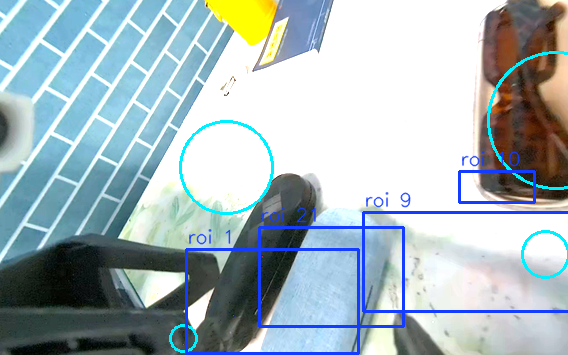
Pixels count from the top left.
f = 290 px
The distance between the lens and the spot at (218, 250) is 0.357 m.
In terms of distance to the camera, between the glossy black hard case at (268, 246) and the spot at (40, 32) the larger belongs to the spot at (40, 32).
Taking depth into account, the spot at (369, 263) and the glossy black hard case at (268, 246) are 0.093 m apart.
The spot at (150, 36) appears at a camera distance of 0.641 m.
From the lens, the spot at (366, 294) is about 0.189 m away.
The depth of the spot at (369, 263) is 0.191 m.
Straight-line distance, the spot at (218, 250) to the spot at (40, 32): 0.511 m.
